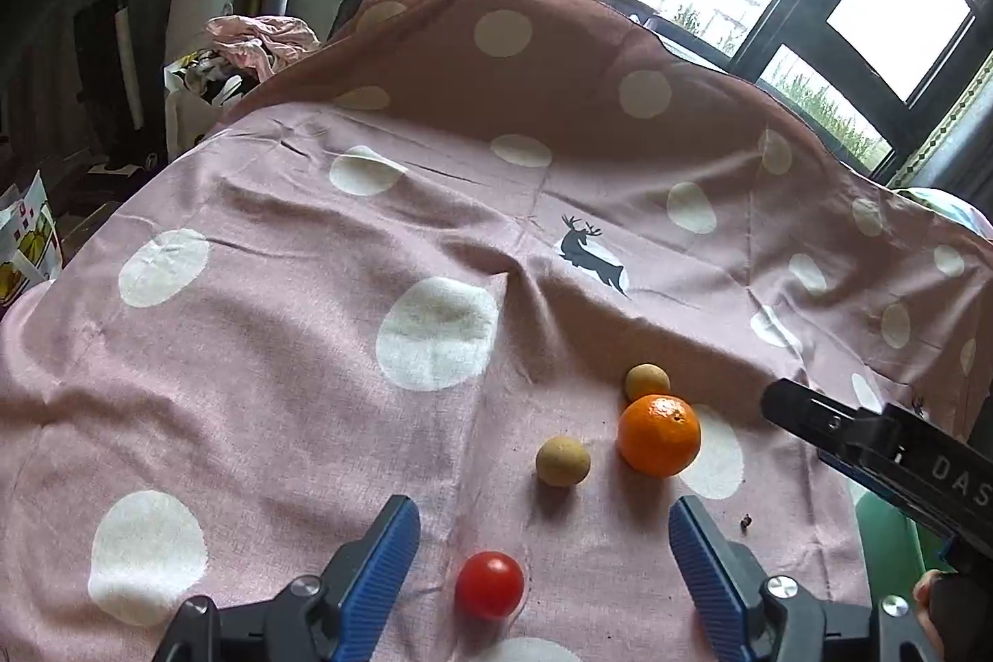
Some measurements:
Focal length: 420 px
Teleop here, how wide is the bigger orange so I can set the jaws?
Around 1.7 inches
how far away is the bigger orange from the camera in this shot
Around 8.1 inches
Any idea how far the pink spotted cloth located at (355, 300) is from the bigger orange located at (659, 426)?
Around 6.9 inches
